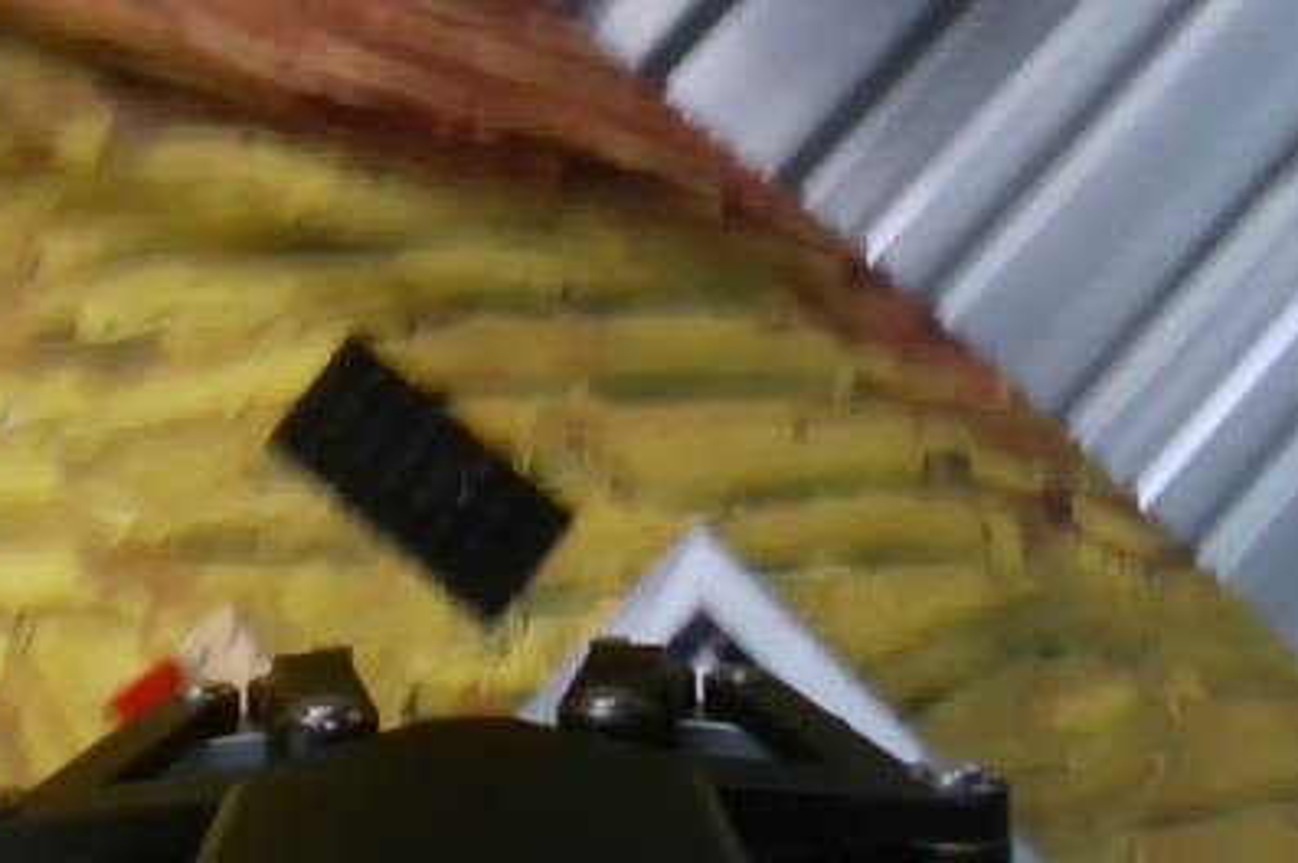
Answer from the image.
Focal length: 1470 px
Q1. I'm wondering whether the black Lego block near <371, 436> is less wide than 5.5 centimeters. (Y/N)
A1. Y

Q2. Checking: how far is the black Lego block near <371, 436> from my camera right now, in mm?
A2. Maybe 328 millimeters.

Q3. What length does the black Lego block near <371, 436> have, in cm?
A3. 6.4 centimeters or so.

